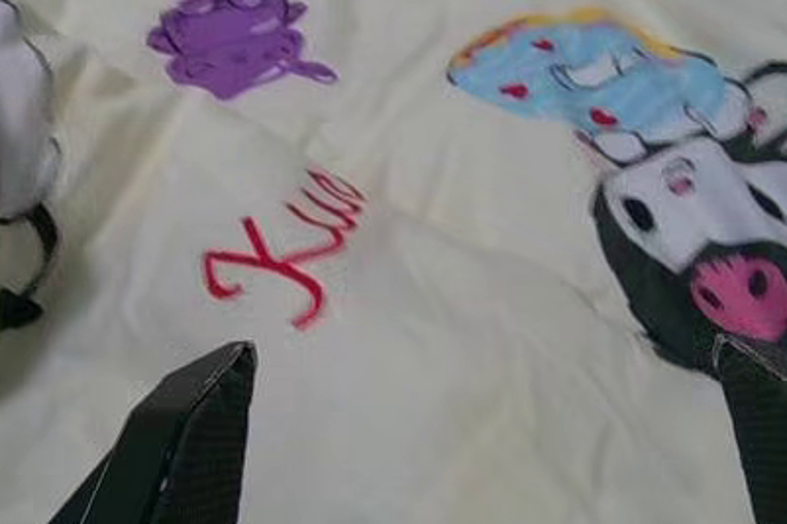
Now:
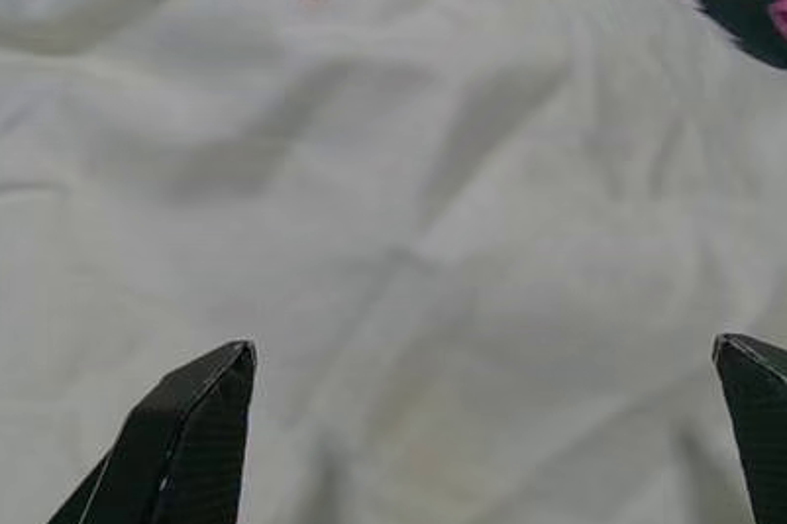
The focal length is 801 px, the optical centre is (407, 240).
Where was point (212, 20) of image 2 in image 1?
hidden
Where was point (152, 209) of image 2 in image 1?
out of view
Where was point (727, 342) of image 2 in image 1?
on the gripper
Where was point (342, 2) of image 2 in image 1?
[323, 347]
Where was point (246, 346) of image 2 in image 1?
on the gripper
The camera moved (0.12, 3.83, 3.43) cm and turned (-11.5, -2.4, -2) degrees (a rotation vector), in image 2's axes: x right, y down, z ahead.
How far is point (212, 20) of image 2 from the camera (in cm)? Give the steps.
Same point in image 1: hidden, so can't triangulate
Depth ≈ 18.0 cm
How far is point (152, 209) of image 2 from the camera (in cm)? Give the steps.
Same point in image 1: out of view, so can't triangulate
Depth ≈ 17.4 cm
